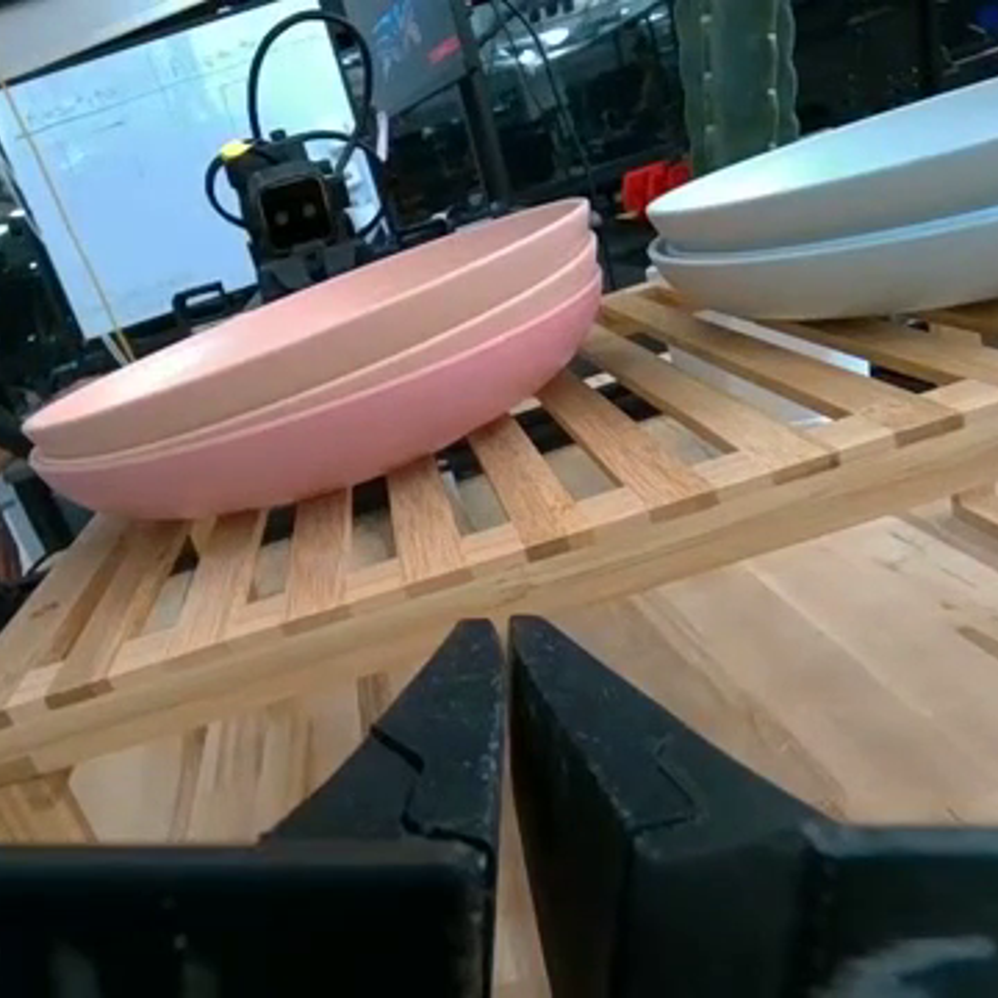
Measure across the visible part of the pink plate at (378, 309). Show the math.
Physical size ≈ 16.5 cm
Edge pixels: (37, 444), (585, 231)
Size in pixels = √((585 - 37)² + (444 - 231)²) = 588 px
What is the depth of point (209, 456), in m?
0.221
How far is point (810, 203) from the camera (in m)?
0.230
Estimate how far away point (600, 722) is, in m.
0.076
